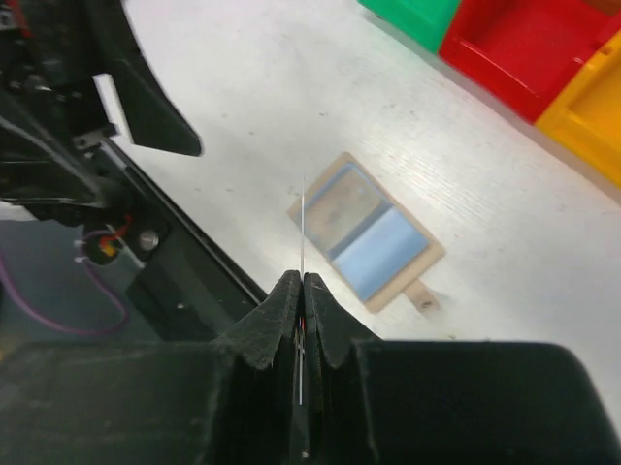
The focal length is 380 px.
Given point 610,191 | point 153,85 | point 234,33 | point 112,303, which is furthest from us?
point 112,303

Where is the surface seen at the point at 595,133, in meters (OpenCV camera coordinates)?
(0.244, -0.084, 0.322)

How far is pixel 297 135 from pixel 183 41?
0.804 feet

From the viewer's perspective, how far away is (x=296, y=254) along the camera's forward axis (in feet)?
1.515

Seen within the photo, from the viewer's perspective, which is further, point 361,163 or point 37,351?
point 361,163

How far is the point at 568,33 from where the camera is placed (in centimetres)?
37.3

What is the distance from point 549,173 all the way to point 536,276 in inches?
4.01

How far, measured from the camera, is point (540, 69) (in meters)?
0.378

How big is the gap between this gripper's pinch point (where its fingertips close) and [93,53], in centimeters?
22.3

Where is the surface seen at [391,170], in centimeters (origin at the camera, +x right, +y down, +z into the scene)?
(9.3, -6.9, 42.9)

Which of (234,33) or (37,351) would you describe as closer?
(37,351)

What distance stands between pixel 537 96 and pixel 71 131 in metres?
0.380

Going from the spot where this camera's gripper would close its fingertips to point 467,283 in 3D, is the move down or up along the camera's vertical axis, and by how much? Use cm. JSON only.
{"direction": "down", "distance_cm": 3.5}

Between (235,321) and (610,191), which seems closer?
(610,191)

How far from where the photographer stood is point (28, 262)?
634 millimetres

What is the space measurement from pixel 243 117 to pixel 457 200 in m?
0.290

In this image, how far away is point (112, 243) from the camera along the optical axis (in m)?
0.564

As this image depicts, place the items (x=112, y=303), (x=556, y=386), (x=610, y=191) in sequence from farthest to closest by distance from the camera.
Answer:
1. (x=112, y=303)
2. (x=610, y=191)
3. (x=556, y=386)

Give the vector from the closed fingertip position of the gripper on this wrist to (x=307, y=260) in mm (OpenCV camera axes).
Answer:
(1, 16, 307)

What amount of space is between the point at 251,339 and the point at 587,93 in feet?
1.324

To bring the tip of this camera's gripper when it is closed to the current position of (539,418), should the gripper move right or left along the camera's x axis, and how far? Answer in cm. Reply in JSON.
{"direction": "right", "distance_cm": 2.1}

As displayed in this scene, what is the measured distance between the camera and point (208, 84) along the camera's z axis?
0.531 meters

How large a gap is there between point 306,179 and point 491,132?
0.210 metres

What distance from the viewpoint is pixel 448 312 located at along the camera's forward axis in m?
0.394

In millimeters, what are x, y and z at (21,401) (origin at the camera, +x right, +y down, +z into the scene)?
(-23, 14, 31)

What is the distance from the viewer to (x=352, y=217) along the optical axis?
0.437 m

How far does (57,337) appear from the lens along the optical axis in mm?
594
